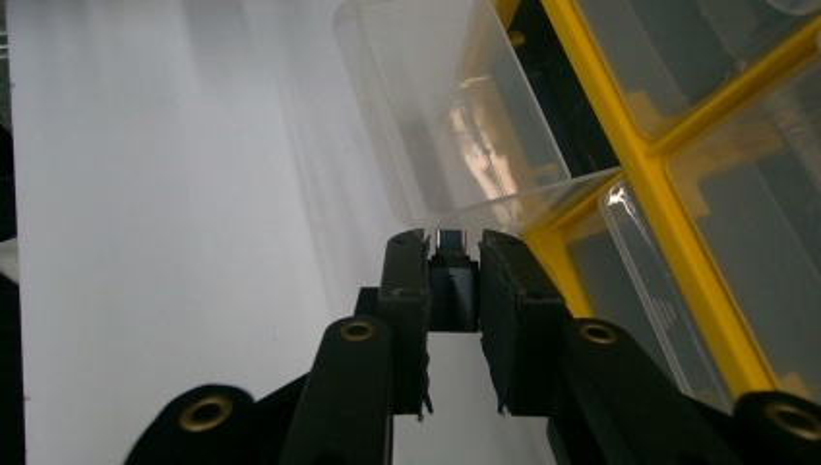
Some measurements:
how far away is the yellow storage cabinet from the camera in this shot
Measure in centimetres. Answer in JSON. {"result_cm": 13.0}
